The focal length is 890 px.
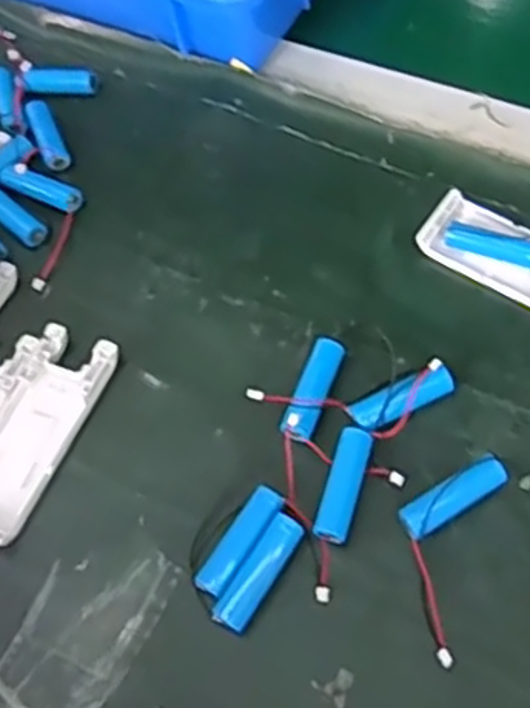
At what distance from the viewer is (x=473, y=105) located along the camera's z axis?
0.500 m

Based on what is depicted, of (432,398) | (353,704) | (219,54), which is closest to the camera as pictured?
(353,704)

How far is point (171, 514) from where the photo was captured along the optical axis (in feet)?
1.374

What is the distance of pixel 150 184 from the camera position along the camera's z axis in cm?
50.9

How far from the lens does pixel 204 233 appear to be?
48.8 cm

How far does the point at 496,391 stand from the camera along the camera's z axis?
0.422 meters

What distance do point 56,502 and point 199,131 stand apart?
0.737 ft

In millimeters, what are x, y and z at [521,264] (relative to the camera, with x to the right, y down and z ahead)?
(130, -45, 443)

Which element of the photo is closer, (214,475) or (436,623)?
(436,623)

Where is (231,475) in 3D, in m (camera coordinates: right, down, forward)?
(-0.014, 0.055, 0.423)

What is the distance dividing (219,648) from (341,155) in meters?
0.268

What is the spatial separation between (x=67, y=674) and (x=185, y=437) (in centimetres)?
11.0

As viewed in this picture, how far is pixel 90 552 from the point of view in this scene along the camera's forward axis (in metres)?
0.416

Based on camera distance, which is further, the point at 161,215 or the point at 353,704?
the point at 161,215

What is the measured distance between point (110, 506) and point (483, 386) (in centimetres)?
18.2

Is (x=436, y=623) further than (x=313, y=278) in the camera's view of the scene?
No

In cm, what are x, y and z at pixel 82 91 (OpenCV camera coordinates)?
(-11.1, -16.0, 53.9)

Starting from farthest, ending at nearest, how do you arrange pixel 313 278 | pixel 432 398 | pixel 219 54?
pixel 219 54 > pixel 313 278 > pixel 432 398

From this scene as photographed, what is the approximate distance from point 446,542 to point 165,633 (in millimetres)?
124

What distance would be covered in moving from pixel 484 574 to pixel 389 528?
0.044 metres

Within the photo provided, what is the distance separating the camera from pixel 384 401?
41.3 cm

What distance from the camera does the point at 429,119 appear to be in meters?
0.501

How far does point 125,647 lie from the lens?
39.5 centimetres
